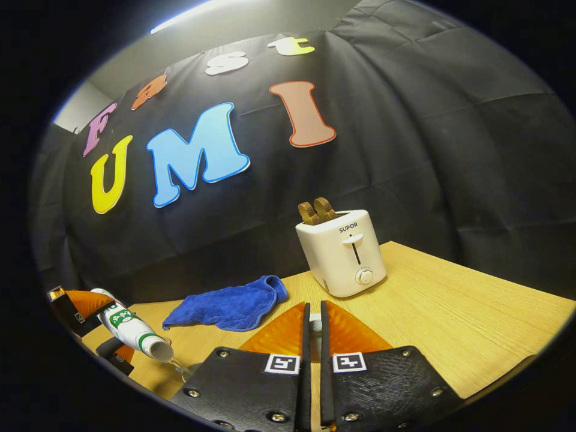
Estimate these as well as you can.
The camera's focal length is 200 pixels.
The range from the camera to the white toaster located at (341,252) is 309 mm.
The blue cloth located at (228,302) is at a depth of 410 mm.
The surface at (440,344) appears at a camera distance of 112 mm.
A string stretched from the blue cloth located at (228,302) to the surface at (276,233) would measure 269 mm.
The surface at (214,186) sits 557 mm from the camera.
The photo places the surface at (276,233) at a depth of 573 mm.
